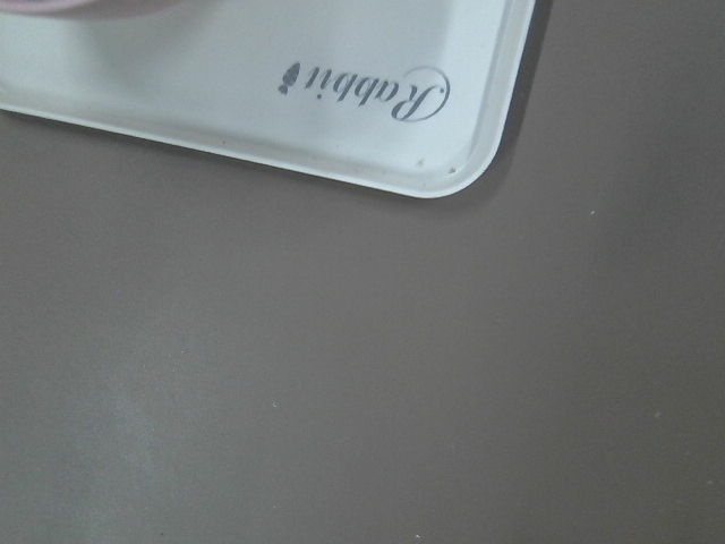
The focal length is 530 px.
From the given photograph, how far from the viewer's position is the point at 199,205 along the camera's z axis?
0.30 metres

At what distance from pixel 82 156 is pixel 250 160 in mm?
107

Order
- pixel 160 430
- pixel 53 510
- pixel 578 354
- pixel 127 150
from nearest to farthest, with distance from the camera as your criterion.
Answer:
1. pixel 578 354
2. pixel 127 150
3. pixel 160 430
4. pixel 53 510

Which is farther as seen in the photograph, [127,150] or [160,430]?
[160,430]

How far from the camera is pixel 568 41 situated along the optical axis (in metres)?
0.25

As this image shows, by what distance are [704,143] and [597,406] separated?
142mm

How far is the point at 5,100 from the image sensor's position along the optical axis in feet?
0.97

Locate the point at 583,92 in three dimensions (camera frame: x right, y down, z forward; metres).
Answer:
(0.108, -0.089, 0.257)

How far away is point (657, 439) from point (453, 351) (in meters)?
0.12

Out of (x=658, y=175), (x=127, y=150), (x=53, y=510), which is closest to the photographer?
(x=658, y=175)

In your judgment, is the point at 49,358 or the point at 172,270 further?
the point at 49,358

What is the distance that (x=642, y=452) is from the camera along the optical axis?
0.925ft

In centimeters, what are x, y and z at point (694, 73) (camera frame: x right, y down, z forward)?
(15.7, -9.6, 24.8)

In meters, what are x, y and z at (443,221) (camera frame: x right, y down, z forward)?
(0.042, -0.028, 0.278)

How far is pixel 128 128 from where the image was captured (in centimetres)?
28.6

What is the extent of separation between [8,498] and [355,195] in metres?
0.31

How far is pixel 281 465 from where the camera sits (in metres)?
0.32

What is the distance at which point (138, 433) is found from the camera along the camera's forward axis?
1.079 feet

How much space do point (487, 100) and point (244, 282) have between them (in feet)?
0.54

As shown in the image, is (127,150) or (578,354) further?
(127,150)

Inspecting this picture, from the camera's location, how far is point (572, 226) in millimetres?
268

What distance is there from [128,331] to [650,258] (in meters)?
0.29

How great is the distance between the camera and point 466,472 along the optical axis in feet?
0.98
